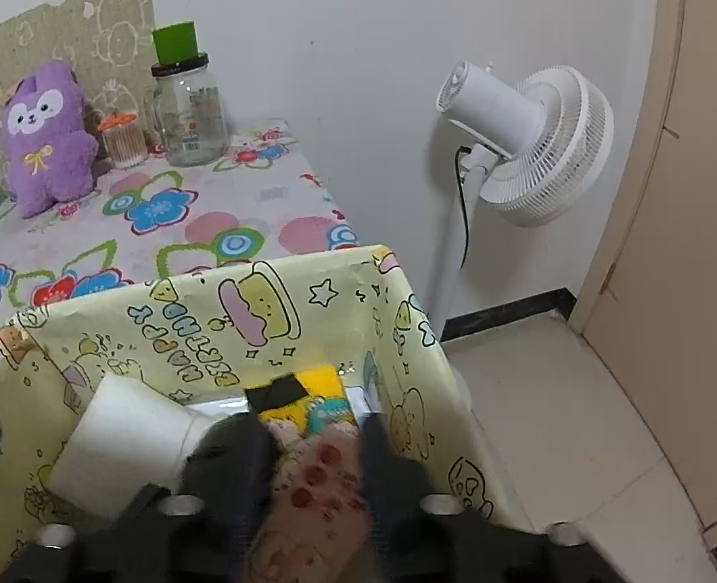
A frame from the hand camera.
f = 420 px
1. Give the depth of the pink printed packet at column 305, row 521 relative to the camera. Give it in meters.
0.150m
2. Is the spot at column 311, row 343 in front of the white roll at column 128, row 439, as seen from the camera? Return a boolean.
false
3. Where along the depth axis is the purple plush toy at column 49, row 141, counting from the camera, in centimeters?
40.4cm
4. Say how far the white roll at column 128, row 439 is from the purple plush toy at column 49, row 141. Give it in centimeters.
46.1cm
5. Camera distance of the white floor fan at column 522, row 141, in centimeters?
58.2cm
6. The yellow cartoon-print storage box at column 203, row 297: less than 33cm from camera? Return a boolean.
true
